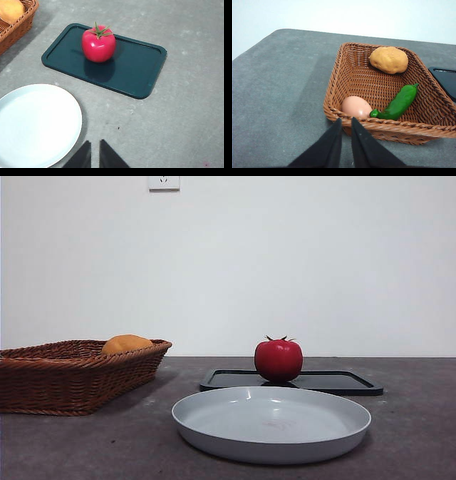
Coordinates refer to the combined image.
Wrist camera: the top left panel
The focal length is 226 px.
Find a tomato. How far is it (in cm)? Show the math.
Pixel: (99, 44)
Edges: (92, 61), (104, 25)
Size in pixels = sqrt((104 - 92)^2 + (61 - 25)^2) = 38 px
Physical size: about 8.5 cm
Depth = focal length * physical size / size in pixels = 226 * 8.5 / 38 = 50.6 cm
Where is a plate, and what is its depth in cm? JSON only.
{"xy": [31, 127], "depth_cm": 43.2}
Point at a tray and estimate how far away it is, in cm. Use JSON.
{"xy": [131, 67], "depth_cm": 51.0}
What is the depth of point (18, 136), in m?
0.42
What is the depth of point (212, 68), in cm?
50.2
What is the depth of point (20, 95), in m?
0.47
